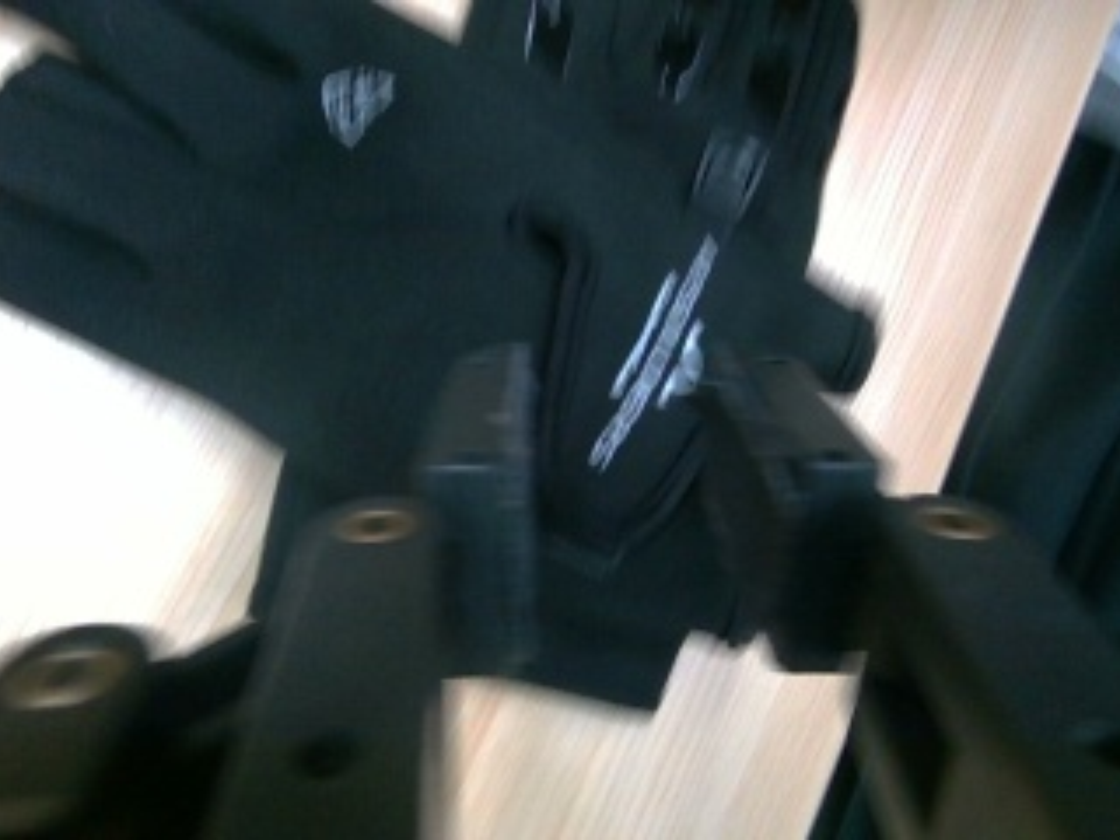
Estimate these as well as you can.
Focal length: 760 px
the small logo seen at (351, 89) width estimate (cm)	1.3
